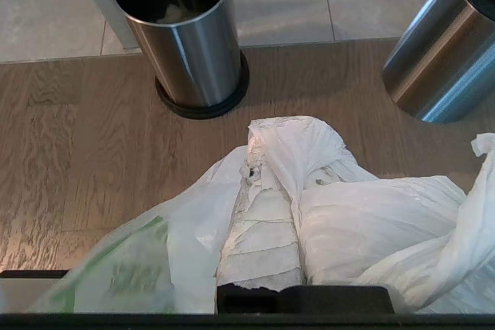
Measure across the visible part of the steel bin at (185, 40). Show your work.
Real size: about 16.9 cm
Opposite edges: (142, 49), (235, 30)
Size in pixels = sqrt((235 - 142)^2 + (49 - 30)^2) = 95 px
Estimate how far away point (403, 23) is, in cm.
84.7
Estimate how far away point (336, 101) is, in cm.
77.3
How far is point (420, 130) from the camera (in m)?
0.747
